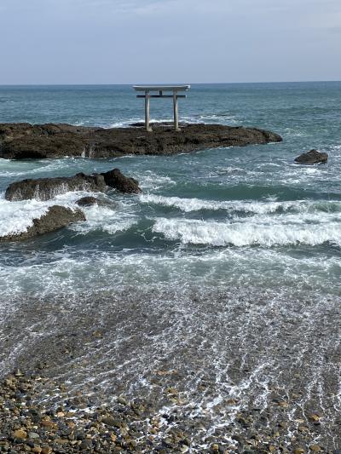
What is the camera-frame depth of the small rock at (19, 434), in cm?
652.3
